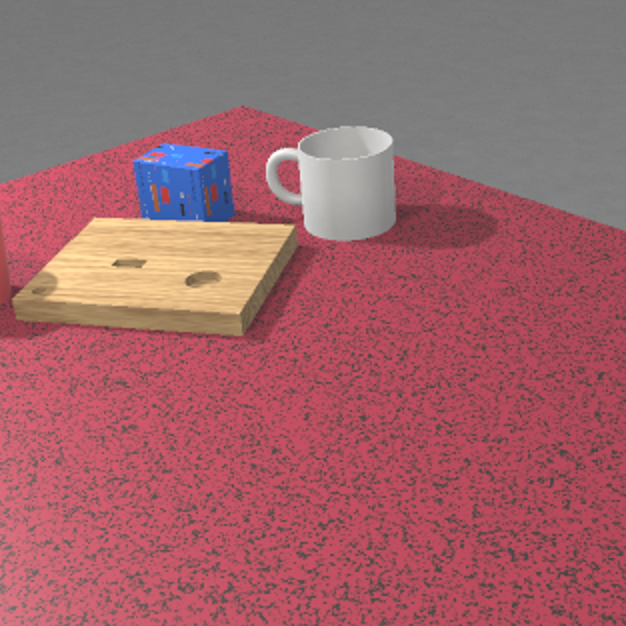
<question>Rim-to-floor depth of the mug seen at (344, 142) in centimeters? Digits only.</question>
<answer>6.6</answer>
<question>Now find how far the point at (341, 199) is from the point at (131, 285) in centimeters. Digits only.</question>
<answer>18.4</answer>
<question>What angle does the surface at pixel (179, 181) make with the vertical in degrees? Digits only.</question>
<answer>0</answer>
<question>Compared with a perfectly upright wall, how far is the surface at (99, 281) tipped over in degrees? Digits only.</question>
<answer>90</answer>
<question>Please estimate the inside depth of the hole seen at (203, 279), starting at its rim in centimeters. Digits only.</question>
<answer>0.8</answer>
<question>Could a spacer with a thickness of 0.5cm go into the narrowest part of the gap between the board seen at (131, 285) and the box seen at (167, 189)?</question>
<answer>Yes.</answer>
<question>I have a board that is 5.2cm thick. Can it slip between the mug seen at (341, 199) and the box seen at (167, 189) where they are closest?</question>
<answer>No.</answer>
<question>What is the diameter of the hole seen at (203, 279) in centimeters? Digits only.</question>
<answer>2.8</answer>
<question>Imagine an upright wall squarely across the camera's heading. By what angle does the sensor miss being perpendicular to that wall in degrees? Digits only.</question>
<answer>61</answer>
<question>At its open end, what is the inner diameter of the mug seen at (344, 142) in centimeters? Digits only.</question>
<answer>7.4</answer>
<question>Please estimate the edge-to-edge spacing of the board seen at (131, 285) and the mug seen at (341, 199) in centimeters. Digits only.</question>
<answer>2.1</answer>
